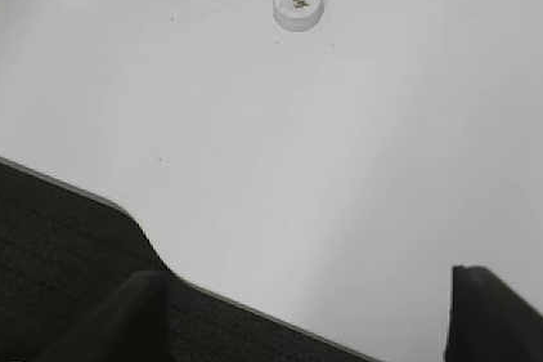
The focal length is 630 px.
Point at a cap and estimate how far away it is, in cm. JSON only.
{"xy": [297, 4], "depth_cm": 37.1}
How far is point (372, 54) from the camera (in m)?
0.369
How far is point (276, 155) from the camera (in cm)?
34.8
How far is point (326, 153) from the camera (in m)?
0.348
